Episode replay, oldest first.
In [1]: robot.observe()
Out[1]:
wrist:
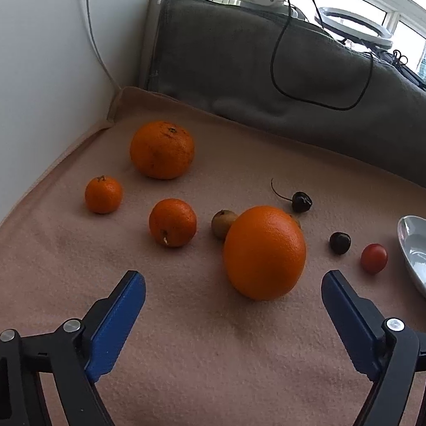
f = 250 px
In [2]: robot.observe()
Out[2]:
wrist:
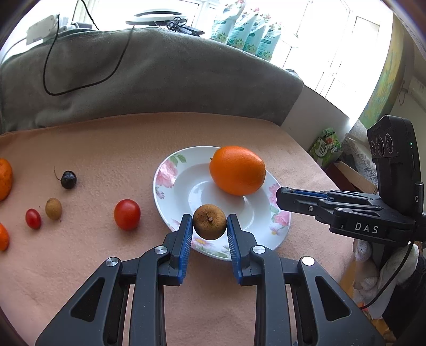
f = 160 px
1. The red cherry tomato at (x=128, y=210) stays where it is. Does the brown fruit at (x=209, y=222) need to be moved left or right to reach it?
left
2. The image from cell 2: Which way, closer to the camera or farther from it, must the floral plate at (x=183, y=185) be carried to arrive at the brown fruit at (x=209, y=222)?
closer
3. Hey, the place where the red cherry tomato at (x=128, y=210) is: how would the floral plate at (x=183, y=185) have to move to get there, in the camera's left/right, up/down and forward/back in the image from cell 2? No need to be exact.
left by 5 centimeters / down by 2 centimeters / back by 6 centimeters
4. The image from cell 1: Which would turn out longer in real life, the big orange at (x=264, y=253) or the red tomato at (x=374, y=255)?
the big orange
